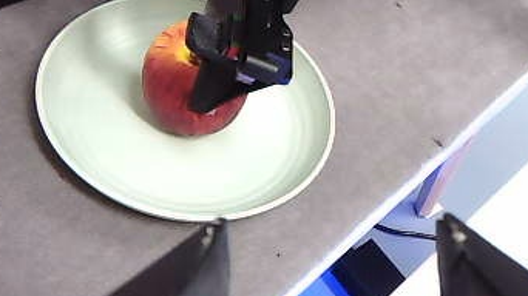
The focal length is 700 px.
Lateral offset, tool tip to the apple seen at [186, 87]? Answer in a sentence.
The lateral move that lines the hand up with the apple seen at [186, 87] is 0.092 metres left.
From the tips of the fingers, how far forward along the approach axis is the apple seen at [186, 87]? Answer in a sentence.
Measured along the approach axis, the fingertips are short of the apple seen at [186, 87] by 0.297 metres.
